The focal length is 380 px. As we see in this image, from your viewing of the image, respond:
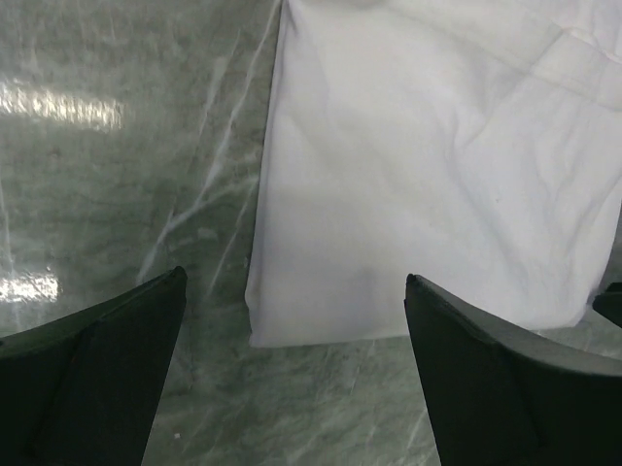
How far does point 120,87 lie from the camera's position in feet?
0.489

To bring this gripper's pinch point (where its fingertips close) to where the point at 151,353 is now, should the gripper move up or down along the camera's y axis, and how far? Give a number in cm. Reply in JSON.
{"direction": "down", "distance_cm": 1.9}

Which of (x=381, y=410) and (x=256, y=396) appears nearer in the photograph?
(x=256, y=396)

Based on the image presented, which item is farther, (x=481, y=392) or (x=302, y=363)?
(x=302, y=363)

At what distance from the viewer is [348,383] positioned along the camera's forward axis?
22.2cm

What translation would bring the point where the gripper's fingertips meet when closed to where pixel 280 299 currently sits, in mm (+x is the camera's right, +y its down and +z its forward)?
(-8, 12, 28)

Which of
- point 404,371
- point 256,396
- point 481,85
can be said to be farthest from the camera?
point 404,371

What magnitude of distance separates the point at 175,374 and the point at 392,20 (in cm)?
20.3

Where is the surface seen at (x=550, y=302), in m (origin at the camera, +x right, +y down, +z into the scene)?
(0.163, 0.045, 0.254)

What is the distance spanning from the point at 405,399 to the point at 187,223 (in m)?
0.178

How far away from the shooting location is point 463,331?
9.2 cm

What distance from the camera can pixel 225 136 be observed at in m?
0.170

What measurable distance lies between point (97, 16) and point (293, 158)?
93mm

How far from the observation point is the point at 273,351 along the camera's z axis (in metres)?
0.196

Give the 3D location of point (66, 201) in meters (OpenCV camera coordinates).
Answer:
(-0.095, -0.013, 0.147)

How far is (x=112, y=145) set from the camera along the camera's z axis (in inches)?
5.94

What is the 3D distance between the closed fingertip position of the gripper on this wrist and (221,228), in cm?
4.8

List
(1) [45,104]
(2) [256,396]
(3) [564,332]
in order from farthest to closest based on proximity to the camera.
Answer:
(3) [564,332], (2) [256,396], (1) [45,104]

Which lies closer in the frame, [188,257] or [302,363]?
[188,257]

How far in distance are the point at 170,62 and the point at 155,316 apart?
104 mm

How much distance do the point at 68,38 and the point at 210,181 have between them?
0.240 feet

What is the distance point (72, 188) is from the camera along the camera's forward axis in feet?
0.482

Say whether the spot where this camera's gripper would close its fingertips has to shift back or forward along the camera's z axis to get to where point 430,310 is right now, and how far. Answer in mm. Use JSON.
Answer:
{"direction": "back", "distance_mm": 32}

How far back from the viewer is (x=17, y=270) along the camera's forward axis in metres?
0.143

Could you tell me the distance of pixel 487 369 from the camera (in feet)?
0.261

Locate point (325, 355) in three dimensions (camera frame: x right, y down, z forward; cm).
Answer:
(0.9, 6.7, 21.1)

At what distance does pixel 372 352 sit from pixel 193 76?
0.176m
